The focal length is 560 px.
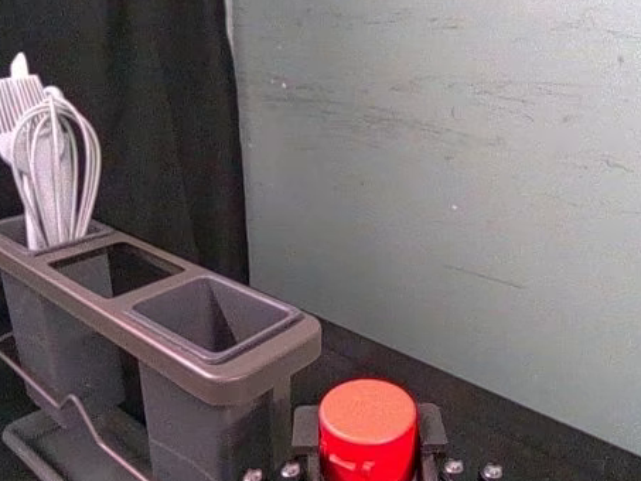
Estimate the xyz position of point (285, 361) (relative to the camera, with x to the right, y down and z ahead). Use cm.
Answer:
(-1.4, 4.8, 22.2)

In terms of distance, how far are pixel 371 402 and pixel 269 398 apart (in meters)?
0.097

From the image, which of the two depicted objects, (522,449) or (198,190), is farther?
(198,190)

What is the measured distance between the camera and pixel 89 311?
0.835 feet

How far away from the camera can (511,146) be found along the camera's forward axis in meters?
0.694

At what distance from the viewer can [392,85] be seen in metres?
0.780

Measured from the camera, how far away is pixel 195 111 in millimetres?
962

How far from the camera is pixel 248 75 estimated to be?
0.960m

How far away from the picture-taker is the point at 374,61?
0.787 metres

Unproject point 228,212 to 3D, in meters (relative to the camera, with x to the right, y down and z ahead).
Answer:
(-0.169, -0.051, 1.028)

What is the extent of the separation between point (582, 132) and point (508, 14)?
6.48 inches

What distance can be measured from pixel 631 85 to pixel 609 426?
1.407ft

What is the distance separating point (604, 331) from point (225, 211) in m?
0.649

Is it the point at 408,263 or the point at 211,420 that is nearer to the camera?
the point at 211,420

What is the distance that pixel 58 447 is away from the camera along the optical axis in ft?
1.266

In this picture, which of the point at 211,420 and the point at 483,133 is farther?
the point at 483,133

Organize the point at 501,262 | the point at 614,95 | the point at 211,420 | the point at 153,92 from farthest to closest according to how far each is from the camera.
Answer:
1. the point at 153,92
2. the point at 501,262
3. the point at 614,95
4. the point at 211,420

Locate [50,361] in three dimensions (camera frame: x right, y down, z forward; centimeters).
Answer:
(-16.0, 7.1, 33.3)

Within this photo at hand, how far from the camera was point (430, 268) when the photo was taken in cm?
82.5

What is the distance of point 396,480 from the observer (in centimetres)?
14.1

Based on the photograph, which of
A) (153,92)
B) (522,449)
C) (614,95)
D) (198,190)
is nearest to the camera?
(522,449)

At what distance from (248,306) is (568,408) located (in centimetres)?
63.8

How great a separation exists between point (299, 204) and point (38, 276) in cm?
69.6
